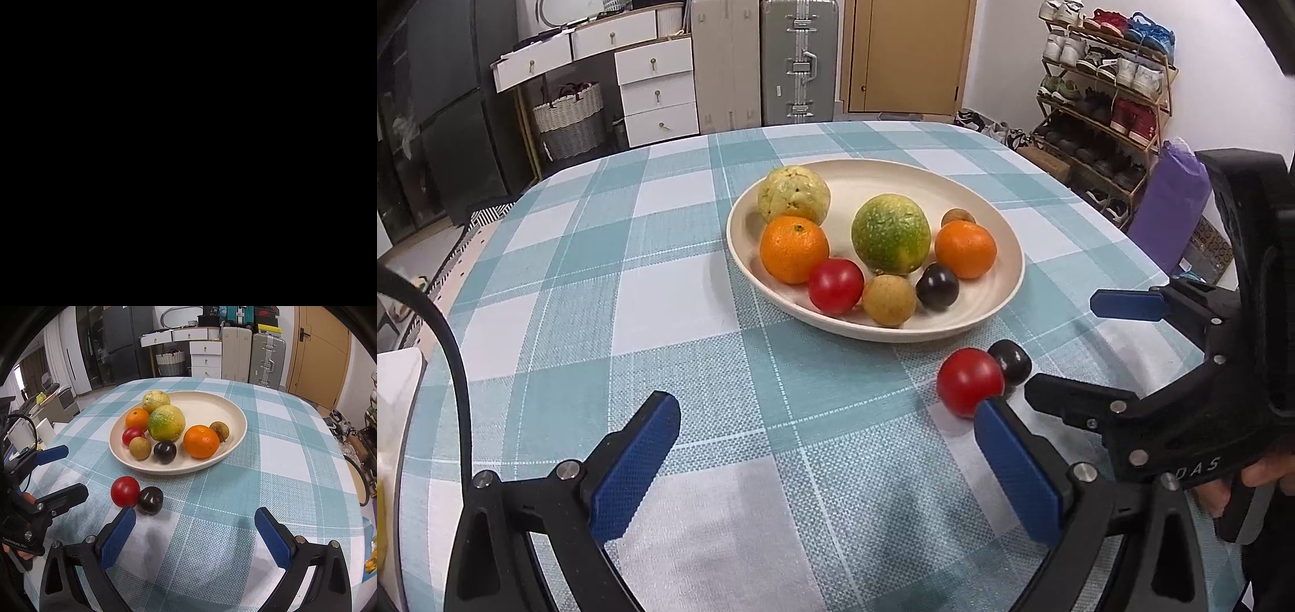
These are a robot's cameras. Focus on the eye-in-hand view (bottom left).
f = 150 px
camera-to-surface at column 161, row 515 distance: 0.136 meters.
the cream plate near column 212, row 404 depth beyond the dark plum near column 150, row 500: 0.129 meters.
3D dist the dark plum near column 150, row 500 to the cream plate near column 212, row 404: 0.211 meters.
